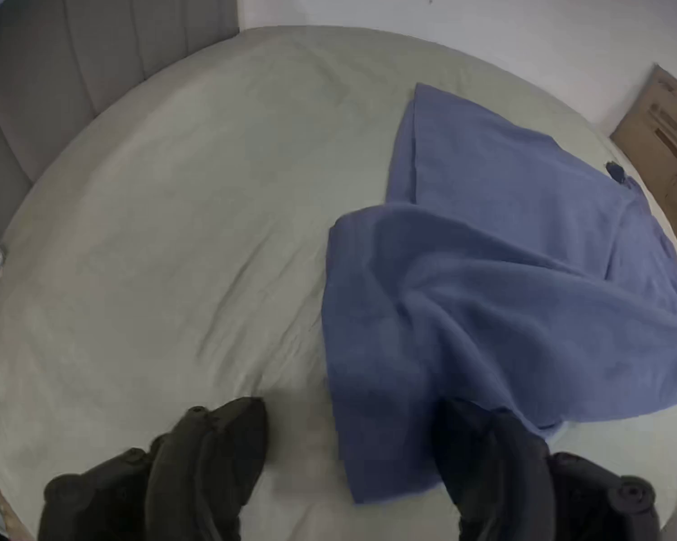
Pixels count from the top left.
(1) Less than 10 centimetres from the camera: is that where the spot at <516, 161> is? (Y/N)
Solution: N
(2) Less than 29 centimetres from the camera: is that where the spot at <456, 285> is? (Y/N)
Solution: Y
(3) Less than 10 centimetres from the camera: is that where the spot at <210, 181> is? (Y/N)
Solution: N
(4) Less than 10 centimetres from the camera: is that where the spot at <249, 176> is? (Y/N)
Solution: N
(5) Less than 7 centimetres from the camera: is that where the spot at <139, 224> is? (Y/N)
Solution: N
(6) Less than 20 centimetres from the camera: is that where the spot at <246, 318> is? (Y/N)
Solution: Y
